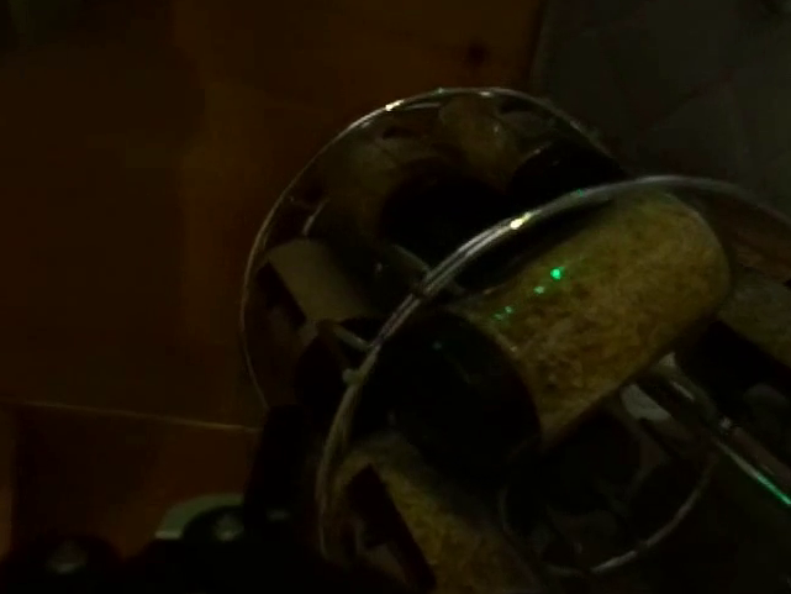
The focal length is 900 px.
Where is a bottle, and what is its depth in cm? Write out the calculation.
Location: (506, 363)
Opposite edges: (401, 430), (721, 242)
Size in pixels = √((721 - 401)² + (430 - 242)²) = 371 px
Real size ≈ 9.7 cm
Depth = focal length × real size / size in pixels = 900 × 9.7 / 371 = 23.5 cm
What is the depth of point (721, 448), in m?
0.271
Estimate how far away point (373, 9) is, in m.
0.362
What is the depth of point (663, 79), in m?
0.410
